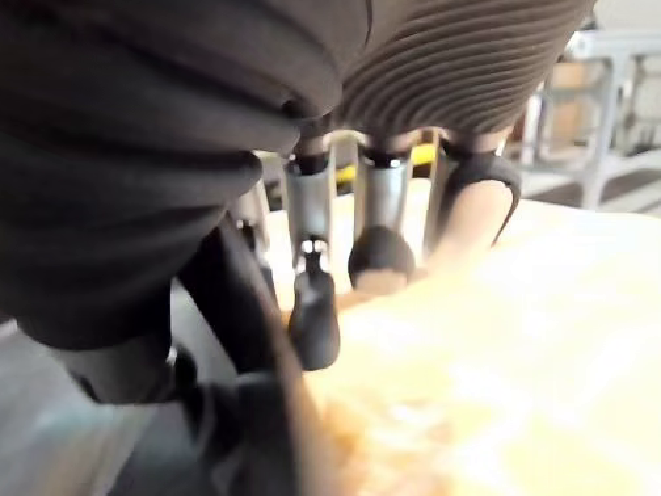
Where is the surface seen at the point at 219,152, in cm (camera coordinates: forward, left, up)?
(6.3, 1.7, 1.5)

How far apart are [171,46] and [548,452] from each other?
139 millimetres

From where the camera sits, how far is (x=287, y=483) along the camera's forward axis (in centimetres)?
8.0

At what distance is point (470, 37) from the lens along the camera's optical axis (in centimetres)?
6.5

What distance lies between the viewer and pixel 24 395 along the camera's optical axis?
175 mm

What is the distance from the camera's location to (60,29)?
0.041m

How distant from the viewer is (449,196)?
100 mm

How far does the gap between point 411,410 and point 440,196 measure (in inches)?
3.08

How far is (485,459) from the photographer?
117mm

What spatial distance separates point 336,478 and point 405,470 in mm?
33

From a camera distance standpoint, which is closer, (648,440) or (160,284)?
(160,284)

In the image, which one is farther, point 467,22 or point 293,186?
point 293,186

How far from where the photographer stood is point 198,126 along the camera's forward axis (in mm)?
56

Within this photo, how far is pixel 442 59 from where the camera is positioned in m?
0.070

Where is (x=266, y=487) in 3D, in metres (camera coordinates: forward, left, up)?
(0.080, 0.014, -0.052)

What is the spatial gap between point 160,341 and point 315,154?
0.207 ft

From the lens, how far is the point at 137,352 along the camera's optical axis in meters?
0.076

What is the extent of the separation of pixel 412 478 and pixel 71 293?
0.105 metres

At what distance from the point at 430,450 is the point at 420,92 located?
10.4cm

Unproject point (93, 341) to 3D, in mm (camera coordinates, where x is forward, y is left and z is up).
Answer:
(69, 43, -17)
